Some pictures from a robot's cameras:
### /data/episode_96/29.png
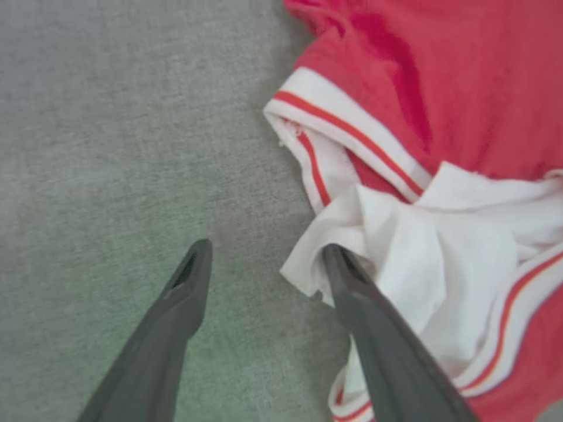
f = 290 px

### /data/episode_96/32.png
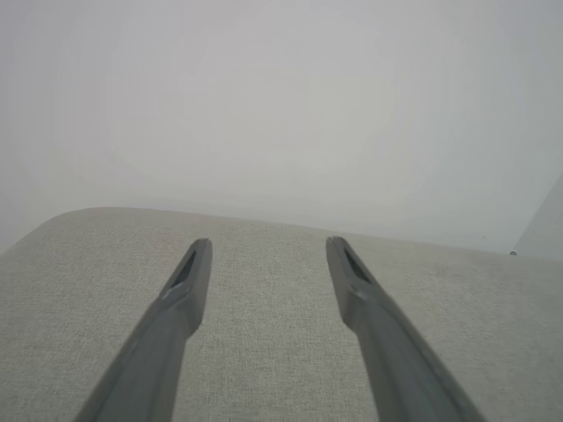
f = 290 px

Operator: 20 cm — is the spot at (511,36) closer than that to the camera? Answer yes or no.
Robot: No
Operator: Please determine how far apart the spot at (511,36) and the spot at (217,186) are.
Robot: Around 57.2 cm
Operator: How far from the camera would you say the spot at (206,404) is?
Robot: Around 20.2 cm
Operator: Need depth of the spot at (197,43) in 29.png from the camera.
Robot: Around 11.9 cm
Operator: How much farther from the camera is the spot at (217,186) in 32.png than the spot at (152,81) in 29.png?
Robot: 43.1 cm
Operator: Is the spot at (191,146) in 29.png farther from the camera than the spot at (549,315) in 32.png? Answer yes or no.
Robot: No
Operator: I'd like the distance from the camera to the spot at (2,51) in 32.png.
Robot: Around 40.6 cm
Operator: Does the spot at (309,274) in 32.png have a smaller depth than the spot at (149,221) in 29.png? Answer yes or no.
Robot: No
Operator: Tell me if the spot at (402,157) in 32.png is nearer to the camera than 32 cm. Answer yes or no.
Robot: No
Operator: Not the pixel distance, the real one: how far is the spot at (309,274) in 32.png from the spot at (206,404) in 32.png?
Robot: Around 16.6 cm
